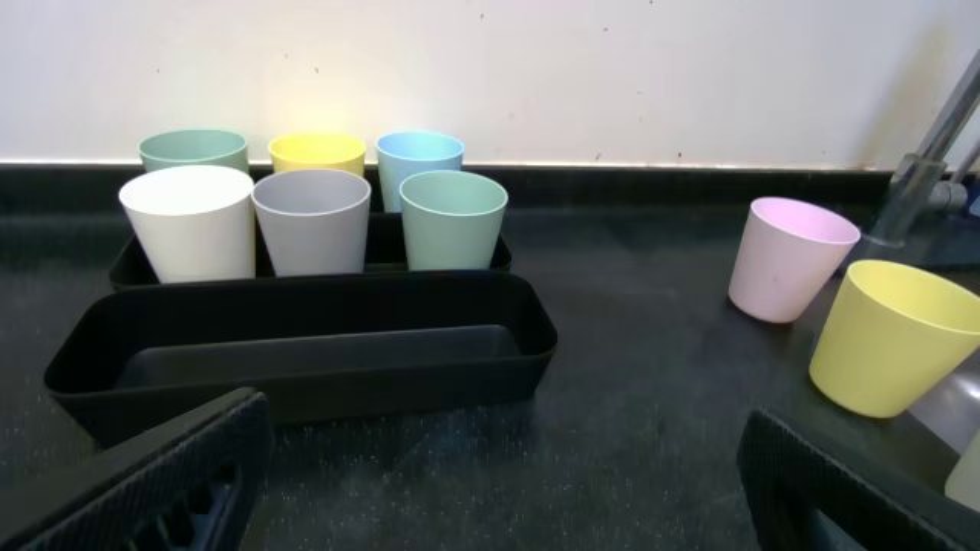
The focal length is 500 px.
1. So how long's the pink cup near column 801, row 238? Reply in plain English.
About 10 cm, I think.
2. So how long's the black tray near column 447, row 345? Reply in plain English.
About 26 cm, I think.
3. Which sits closer to the camera, the yellow cup near column 899, row 337 or the green cup near column 202, row 146, in this frame? Reply in plain English.
I'd say the yellow cup.
